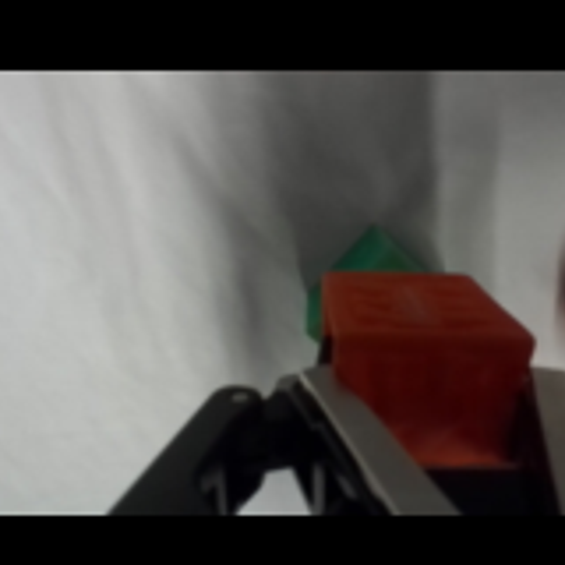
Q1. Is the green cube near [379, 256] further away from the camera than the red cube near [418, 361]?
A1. yes

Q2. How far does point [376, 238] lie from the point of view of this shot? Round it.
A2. 0.21m

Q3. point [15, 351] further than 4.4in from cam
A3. yes

